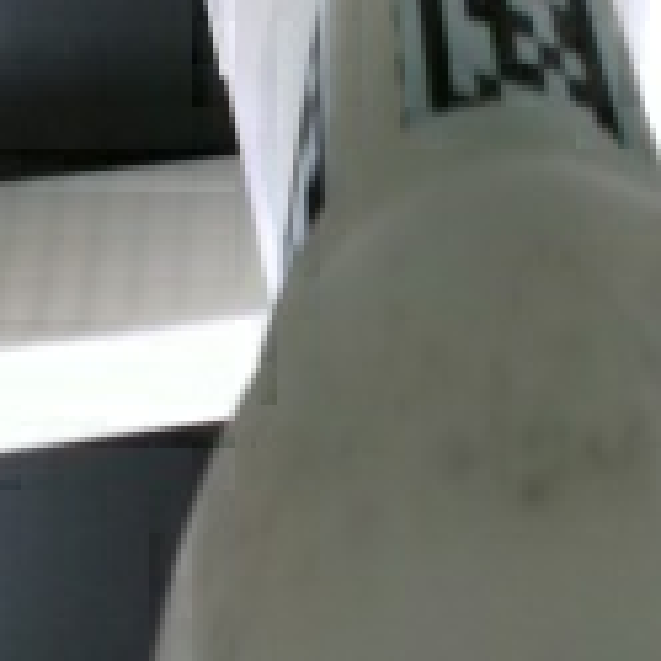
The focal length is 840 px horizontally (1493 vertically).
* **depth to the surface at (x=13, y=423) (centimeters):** 19.7
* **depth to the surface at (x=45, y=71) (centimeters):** 19.4
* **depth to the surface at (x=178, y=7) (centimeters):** 18.8
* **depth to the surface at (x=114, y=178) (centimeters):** 20.5
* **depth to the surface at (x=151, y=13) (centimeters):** 18.8
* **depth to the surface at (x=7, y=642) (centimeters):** 29.4
